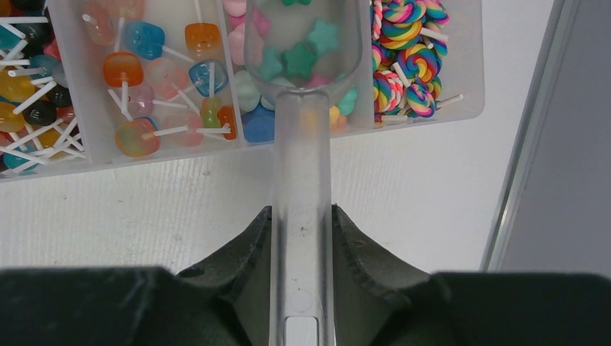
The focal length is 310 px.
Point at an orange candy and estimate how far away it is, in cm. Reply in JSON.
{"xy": [122, 63], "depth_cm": 17.6}
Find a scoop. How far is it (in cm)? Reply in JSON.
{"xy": [313, 36], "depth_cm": 14.2}
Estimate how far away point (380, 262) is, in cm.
8.1
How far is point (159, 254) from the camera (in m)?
0.216
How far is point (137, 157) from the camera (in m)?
0.183
